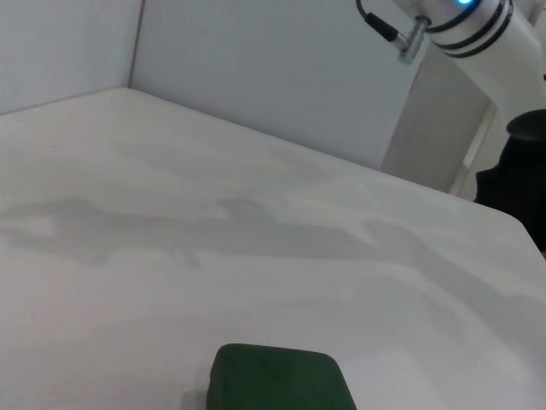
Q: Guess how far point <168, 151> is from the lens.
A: around 57.4 centimetres
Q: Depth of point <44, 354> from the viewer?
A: around 26.3 centimetres
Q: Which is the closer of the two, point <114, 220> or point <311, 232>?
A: point <114, 220>
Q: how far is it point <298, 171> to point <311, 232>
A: around 16.7 centimetres
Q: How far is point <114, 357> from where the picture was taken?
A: around 27.3 centimetres
